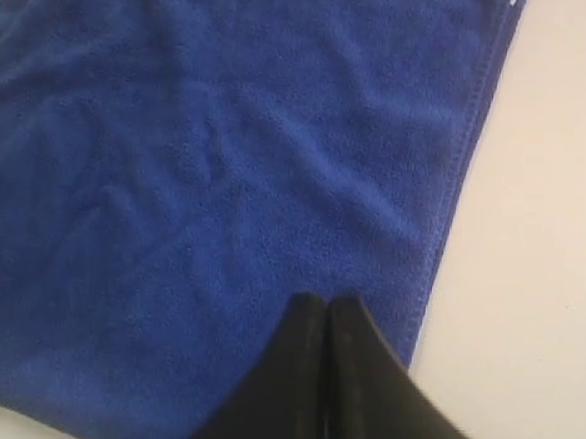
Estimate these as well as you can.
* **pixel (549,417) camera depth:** 27.6 cm
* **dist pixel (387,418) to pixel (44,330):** 27.0 cm
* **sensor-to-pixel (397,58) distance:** 32.9 cm
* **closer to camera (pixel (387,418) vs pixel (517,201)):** pixel (387,418)
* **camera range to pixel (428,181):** 31.3 cm
